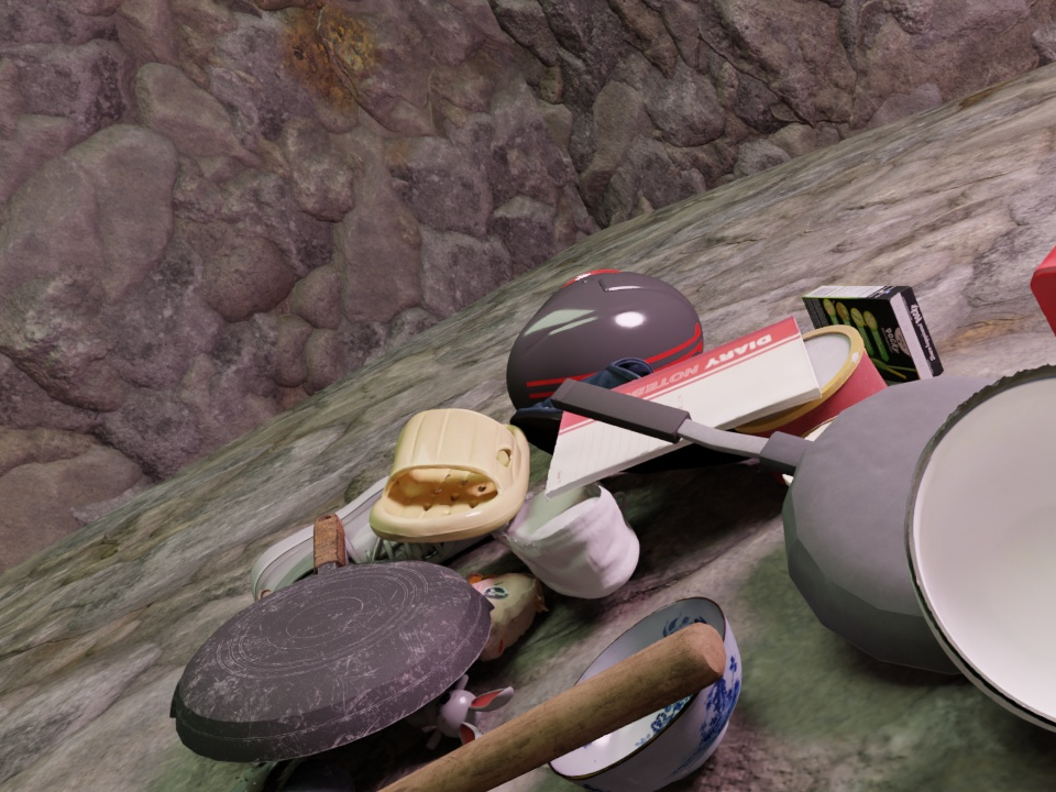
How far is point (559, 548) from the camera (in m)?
0.75
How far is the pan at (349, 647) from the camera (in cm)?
72.9
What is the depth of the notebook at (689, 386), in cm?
77.0
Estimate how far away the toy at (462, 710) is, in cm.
63.2
